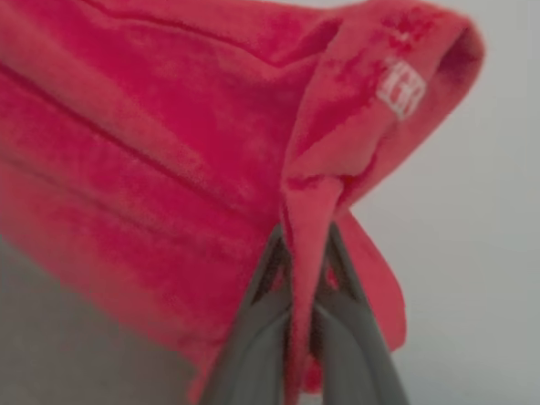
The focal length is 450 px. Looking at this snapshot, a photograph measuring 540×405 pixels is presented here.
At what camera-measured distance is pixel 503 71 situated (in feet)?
0.837

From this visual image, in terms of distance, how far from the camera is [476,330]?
0.411 m

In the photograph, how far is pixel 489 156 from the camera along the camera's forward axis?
11.62 inches

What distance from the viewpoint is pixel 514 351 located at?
1.356ft

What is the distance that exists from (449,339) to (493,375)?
63mm

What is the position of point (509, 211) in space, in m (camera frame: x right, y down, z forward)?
(0.172, 0.007, 0.319)

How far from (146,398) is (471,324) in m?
0.277

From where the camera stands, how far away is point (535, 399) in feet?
1.472

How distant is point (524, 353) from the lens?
16.16 inches

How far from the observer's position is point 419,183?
328mm

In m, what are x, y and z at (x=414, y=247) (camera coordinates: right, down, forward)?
(0.118, 0.037, 0.370)

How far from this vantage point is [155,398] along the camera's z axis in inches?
12.10

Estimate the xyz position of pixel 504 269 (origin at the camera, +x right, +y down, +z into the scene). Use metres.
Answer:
(0.186, 0.053, 0.356)

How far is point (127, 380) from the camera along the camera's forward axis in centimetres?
30.9
